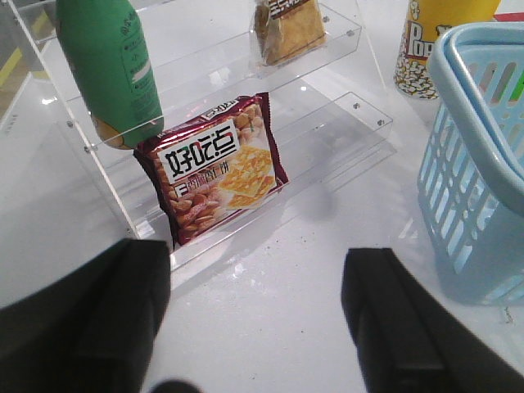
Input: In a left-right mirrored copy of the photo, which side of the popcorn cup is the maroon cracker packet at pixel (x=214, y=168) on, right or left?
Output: right
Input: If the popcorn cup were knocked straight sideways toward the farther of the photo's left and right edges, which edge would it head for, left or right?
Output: left
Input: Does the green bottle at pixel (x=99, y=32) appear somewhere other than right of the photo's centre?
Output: yes
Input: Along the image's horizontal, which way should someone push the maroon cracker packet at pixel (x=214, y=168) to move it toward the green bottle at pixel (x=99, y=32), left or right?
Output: left
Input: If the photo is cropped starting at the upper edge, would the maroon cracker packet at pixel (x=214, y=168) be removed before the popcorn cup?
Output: no
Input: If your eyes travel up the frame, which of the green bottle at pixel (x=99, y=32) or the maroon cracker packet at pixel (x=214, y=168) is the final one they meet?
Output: the green bottle
